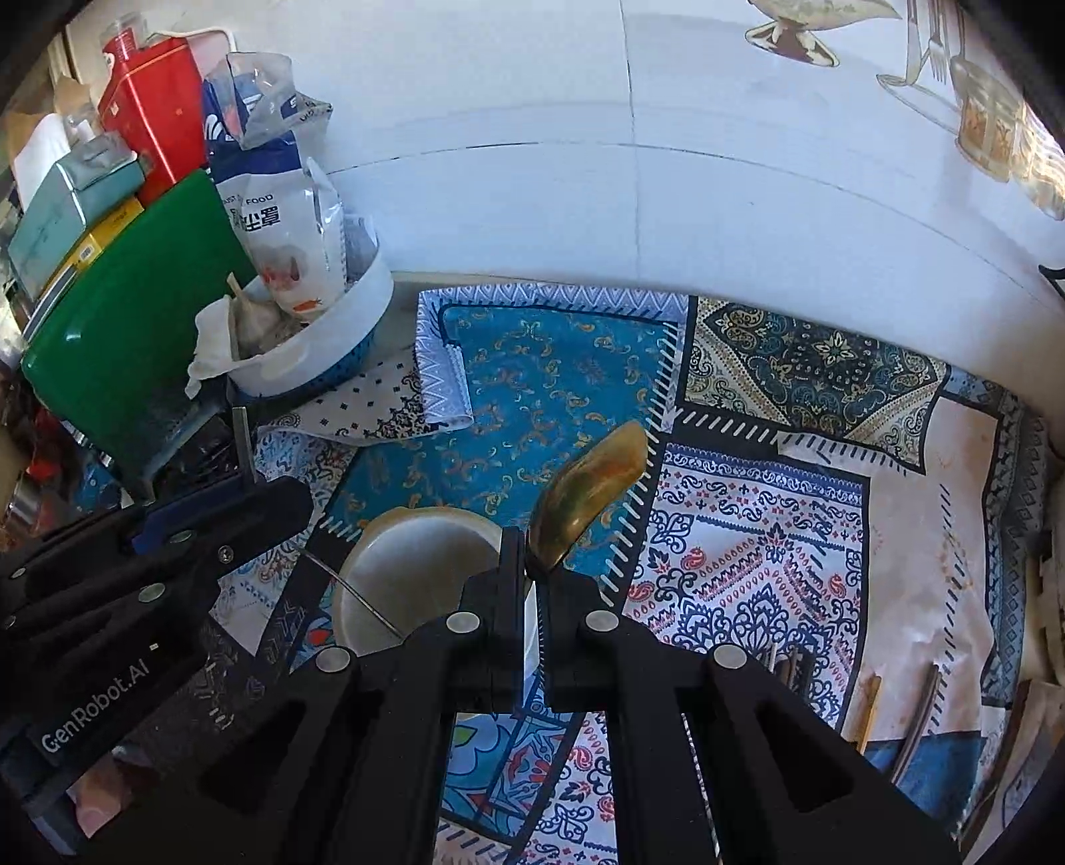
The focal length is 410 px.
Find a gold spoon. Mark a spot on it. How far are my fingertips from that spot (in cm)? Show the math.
Where the fingertips would meet: at (524, 552), depth ≈ 12.9 cm
Gold spoon: at (593, 493), depth ≈ 10.0 cm
Ahead = object depth − fingertip depth = 10.0 − 12.9 = -2.9 cm
Right of the fingertips ≈ 1.7 cm
Down from the fingertips ≈ -2.3 cm
Distance = √(ahead² + right² + down²) = √((-2.9)² + 1.7² + (-2.3)²) = 4.1 cm
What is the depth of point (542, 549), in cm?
10.0
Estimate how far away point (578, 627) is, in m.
0.076
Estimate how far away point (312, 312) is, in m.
0.271
